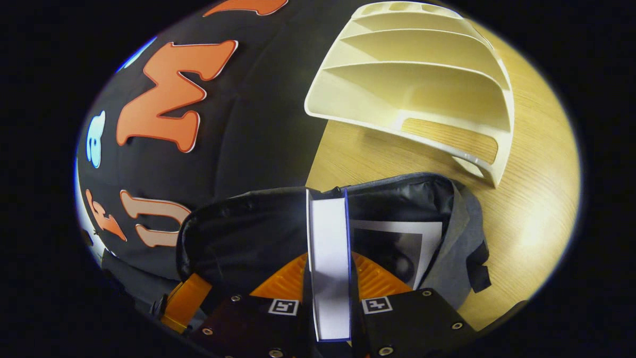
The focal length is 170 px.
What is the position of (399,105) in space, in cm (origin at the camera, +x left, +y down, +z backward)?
(-14.7, -15.5, -25.9)

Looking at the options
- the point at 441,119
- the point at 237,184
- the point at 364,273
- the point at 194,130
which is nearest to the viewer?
the point at 364,273

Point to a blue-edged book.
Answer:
[329,256]

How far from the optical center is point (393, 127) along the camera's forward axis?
0.27m

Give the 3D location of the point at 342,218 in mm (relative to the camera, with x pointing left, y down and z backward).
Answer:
(-19, 35, -129)

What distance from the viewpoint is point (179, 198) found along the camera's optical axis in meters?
0.41

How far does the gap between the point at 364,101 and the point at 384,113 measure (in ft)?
0.16

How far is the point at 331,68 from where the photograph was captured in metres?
0.20

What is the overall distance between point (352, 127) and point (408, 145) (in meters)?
0.21

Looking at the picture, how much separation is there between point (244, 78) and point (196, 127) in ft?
0.64

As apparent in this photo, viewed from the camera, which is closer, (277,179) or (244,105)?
(244,105)

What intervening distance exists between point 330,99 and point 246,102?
12.29 inches

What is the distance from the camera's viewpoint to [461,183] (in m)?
0.18

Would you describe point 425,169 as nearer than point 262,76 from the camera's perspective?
Yes

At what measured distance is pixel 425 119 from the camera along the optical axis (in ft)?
0.76

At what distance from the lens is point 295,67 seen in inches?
16.29

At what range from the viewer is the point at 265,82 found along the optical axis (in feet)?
1.31

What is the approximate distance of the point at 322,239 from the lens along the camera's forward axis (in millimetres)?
123
